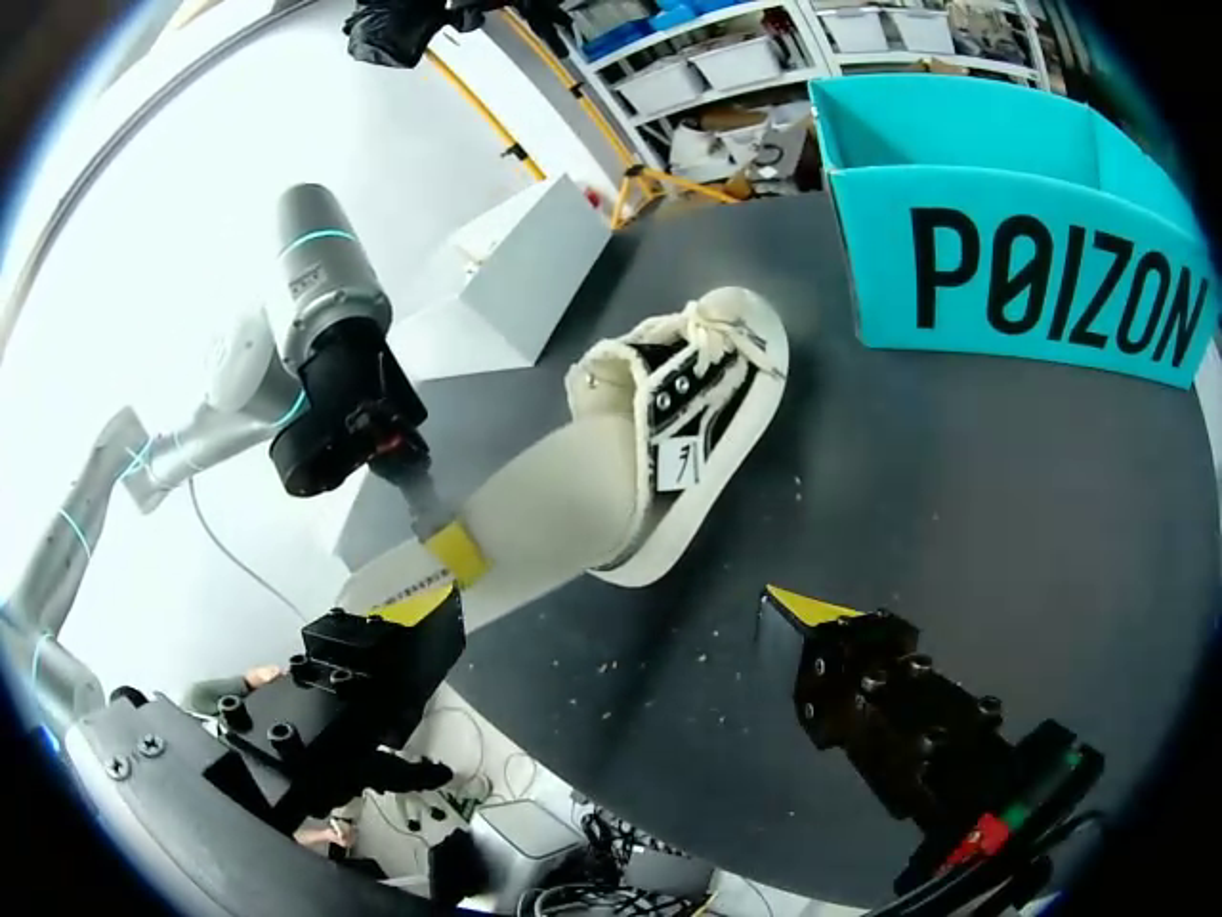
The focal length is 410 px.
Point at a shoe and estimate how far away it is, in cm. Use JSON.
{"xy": [697, 373], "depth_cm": 25.3}
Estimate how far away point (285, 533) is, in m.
1.137
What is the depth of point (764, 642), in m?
0.094
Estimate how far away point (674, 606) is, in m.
0.263
